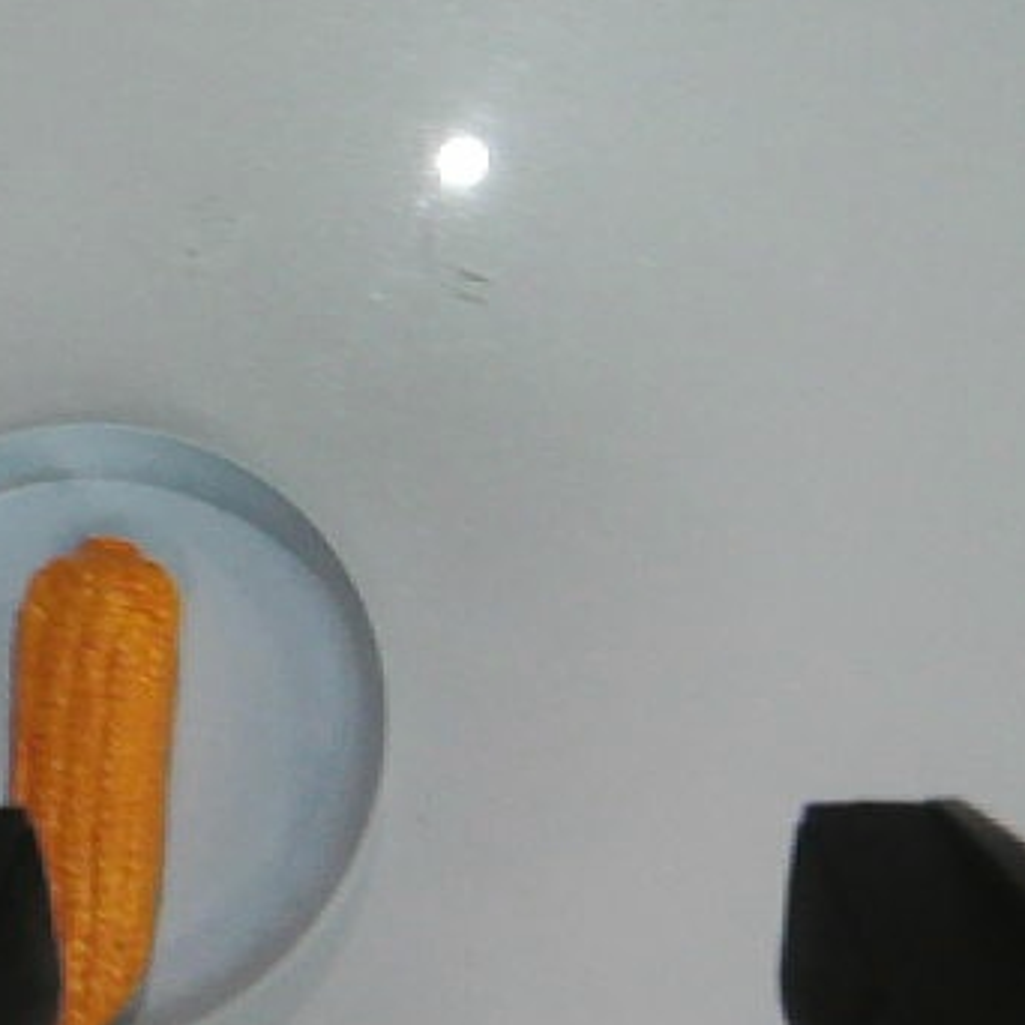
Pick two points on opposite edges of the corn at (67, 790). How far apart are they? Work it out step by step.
True size: about 4.1 cm
Edge pixels: (9, 788), (161, 795)
Size in the image = sqrt((161 - 9)^2 + (795 - 788)^2) = 152 px
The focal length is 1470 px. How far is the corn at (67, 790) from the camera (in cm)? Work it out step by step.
Depth = focal length * true size / size in the image = 1470 * 4.1 / 152 = 39.7 cm
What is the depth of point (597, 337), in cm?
47.2
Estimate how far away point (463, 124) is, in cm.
49.0
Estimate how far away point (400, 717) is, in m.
0.44
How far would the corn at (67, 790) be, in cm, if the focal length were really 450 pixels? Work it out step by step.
Depth = focal length * true size / size in the image = 450 * 4.1 / 152 = 12.1 cm
